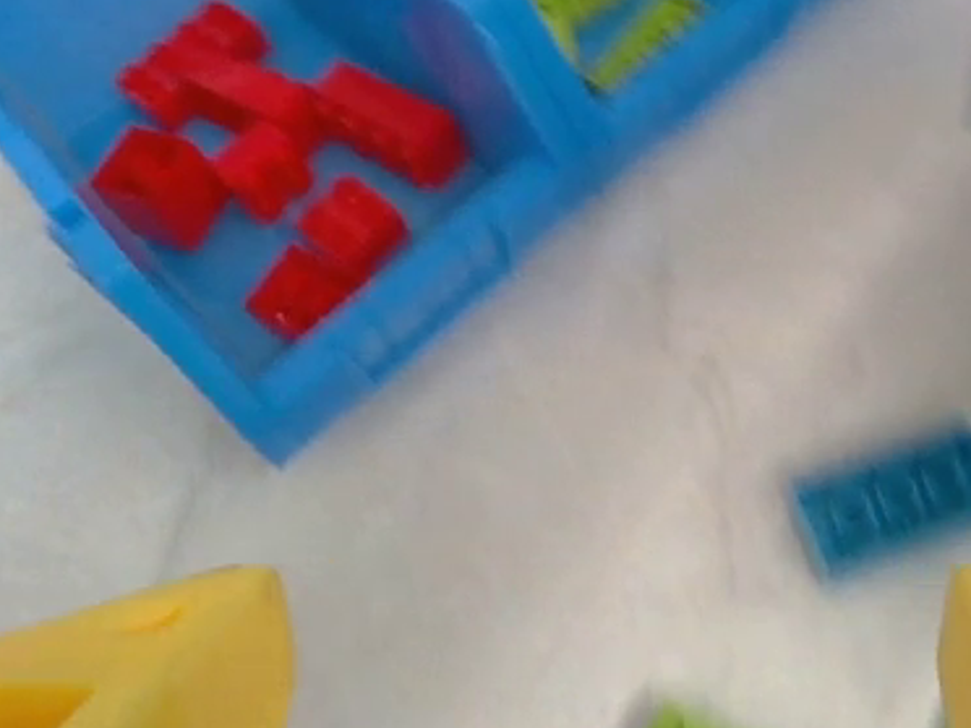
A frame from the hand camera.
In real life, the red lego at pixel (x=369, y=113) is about 71 mm long.
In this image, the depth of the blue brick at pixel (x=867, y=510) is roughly 330 mm.
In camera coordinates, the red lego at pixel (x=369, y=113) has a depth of 425 mm.
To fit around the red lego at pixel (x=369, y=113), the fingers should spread 32 mm.
